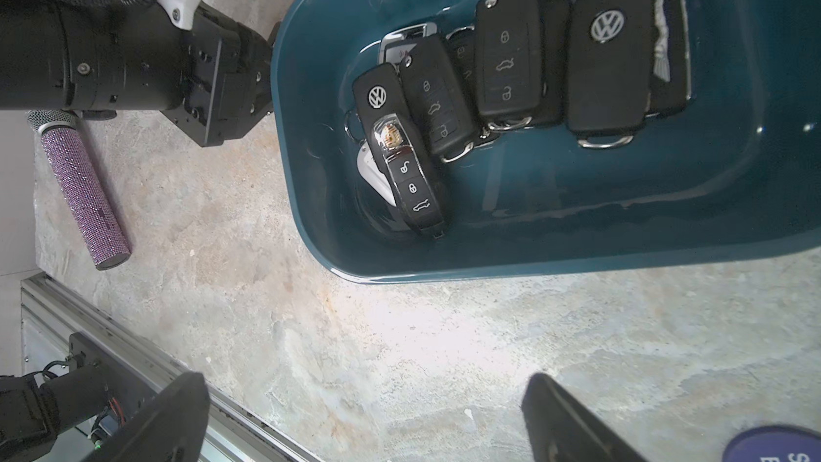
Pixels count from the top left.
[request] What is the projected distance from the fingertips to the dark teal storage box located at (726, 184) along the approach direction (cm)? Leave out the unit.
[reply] 8
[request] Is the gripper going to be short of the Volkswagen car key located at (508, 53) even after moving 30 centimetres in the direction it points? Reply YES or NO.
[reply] NO
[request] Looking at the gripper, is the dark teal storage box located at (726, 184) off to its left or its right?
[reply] right
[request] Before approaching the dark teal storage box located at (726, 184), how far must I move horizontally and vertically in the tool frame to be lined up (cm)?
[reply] 17 to the right; 2 up
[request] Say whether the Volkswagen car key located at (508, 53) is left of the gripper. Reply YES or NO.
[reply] NO
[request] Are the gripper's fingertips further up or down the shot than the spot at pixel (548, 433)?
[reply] up
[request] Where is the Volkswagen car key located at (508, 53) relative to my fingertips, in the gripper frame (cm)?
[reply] 8 to the right; 7 up; 13 forward
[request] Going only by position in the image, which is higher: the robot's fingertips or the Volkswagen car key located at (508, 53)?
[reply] the Volkswagen car key located at (508, 53)
